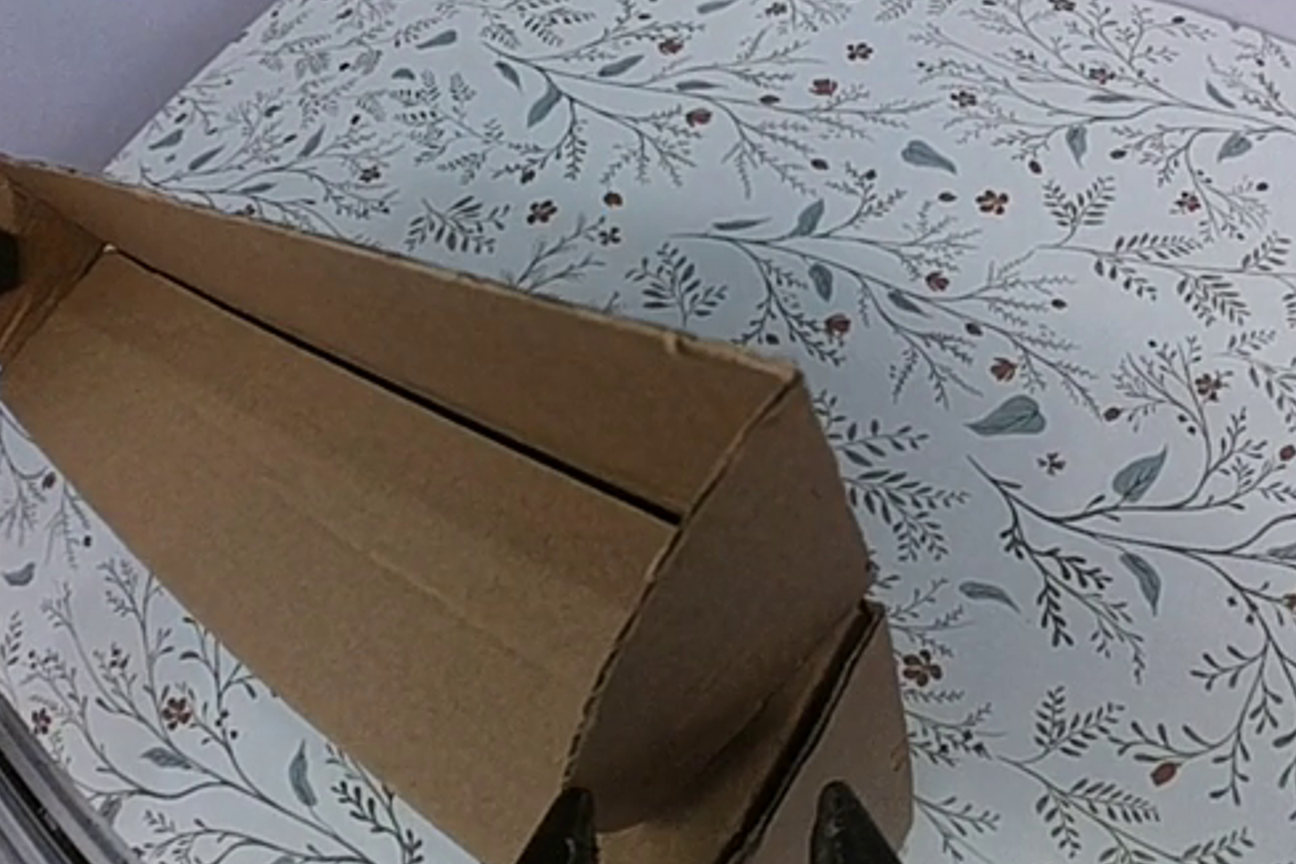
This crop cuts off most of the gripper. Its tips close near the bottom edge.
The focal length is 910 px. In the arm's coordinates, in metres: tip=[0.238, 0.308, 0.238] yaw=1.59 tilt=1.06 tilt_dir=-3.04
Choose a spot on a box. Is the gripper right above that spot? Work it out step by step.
Box: at (531, 541)
Where the gripper would land: (722, 837)
Offset right in the picture: about -0.029 m
Offset up in the picture: about 0.048 m
Picture right, in the arm's axes = (cos(yaw), sin(yaw)) = (cos(1.59), sin(1.59)) = (-0.019, 1.000)
Picture up, in the arm's axes = (-sin(yaw), cos(yaw)) = (-1.000, -0.019)
Move = offset right * picture right + offset up * picture up = -0.029 * (-0.019, 1.000) + 0.048 * (-1.000, -0.019) = (-0.047, -0.030) m
Goal = tip + move = (0.238, 0.308) + (-0.047, -0.030) = (0.191, 0.278) m
Length of the move = sqrt((-0.047)^2 + (-0.030)^2) = 0.056 m
Lined up (within 0.02 m)? 0.056 >= 0.02, so no
